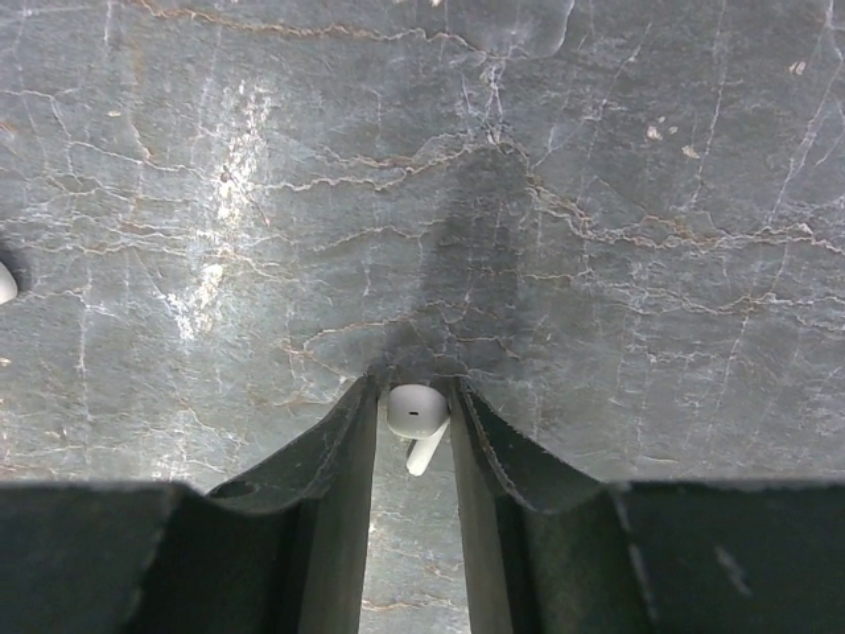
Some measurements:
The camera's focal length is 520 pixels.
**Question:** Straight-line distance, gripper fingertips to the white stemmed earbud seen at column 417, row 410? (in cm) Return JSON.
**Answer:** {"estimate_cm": 0.6}

